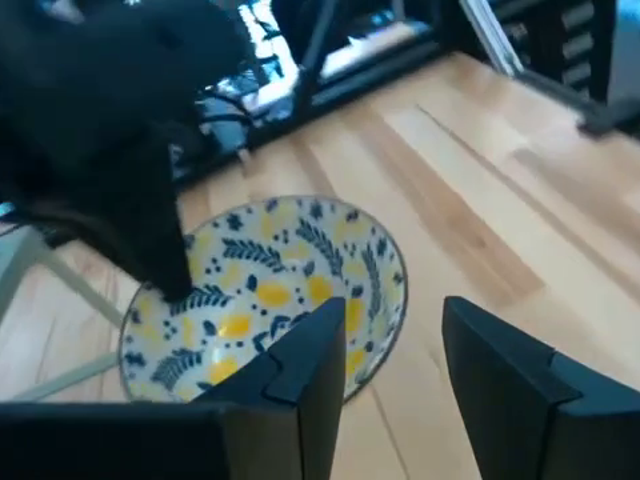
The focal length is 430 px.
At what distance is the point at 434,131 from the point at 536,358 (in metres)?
0.408

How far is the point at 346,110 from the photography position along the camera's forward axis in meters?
0.549

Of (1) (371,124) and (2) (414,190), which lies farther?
(1) (371,124)

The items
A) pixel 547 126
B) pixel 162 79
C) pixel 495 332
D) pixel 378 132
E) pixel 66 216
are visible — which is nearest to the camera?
pixel 495 332

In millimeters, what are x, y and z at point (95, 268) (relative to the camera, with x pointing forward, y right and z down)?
(500, -248, 32)

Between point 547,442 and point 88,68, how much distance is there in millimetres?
129

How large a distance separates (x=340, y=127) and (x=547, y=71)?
0.315 m

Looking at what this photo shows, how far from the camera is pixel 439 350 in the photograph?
0.270m

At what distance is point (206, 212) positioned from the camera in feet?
1.640

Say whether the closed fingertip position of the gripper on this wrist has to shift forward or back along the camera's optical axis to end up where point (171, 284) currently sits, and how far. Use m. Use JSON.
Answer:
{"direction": "forward", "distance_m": 0.084}

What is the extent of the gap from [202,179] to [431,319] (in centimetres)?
37.5

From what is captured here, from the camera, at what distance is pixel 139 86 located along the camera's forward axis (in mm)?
123

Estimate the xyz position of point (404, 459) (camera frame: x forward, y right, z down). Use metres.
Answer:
(0.232, 0.047, 0.121)

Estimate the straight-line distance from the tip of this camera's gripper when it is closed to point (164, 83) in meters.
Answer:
0.093

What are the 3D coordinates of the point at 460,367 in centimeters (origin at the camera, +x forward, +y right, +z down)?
(9.0, 3.0, 2.7)

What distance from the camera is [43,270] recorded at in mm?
542

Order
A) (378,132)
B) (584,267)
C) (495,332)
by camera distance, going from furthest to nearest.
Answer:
1. (378,132)
2. (584,267)
3. (495,332)

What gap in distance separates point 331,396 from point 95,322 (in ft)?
1.353

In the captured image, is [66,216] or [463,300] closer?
[463,300]

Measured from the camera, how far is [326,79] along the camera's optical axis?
581 mm

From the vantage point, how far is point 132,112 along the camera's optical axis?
0.400ft

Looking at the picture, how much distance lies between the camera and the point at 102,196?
0.548 feet

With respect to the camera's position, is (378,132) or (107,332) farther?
(378,132)

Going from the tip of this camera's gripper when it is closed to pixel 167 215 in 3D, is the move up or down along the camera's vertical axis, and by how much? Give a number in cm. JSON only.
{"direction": "up", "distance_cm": 3.1}

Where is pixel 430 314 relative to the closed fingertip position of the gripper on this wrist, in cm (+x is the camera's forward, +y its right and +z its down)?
(18.4, 5.6, 3.1)

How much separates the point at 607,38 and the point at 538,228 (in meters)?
0.455

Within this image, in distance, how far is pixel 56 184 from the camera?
0.528 ft
